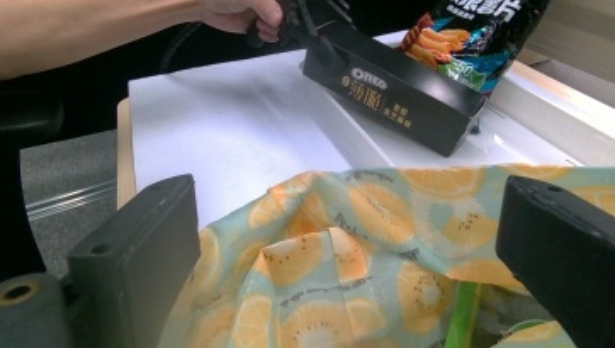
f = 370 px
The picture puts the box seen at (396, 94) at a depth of 14 inches.
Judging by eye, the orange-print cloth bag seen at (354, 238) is 8 inches from the camera.
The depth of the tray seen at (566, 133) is 14 inches.
